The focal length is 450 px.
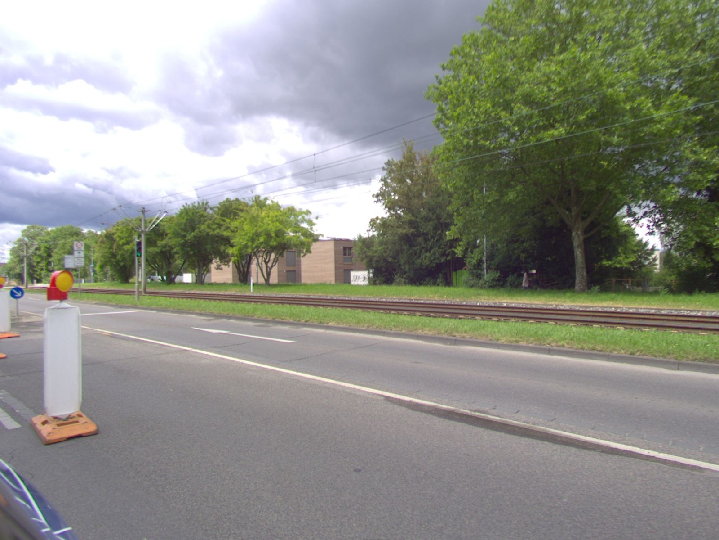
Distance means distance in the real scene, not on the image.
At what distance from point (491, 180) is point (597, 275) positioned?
14.4 m

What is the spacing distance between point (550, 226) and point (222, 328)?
21629mm

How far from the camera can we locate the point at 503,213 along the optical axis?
77.3ft

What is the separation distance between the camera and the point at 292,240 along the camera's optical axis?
36489 millimetres

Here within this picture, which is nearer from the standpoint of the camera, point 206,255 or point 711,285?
point 711,285

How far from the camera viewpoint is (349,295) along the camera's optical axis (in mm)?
27603

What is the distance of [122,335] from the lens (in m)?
11.5

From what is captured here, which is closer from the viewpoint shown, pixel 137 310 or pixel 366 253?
pixel 137 310

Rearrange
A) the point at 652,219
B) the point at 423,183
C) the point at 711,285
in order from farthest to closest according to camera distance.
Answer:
1. the point at 423,183
2. the point at 711,285
3. the point at 652,219

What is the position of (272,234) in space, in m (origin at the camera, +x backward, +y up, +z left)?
(-35.55, 2.70, 6.78)

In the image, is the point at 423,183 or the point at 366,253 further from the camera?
the point at 366,253

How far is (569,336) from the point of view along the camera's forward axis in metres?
8.29

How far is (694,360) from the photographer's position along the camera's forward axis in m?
6.62

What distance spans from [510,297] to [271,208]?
929 inches

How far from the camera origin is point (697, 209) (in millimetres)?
19192

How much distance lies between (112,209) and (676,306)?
39940mm

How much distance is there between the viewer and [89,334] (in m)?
11.8

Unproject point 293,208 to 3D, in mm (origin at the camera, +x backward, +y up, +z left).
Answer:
(-39182, 5162, 5666)

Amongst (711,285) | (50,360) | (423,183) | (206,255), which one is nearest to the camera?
(50,360)

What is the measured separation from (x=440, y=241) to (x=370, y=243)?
6958mm

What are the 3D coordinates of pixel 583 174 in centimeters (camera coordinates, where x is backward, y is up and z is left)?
(-1982, 418, -1014)

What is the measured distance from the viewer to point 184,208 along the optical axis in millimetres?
43326

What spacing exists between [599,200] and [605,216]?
208 cm
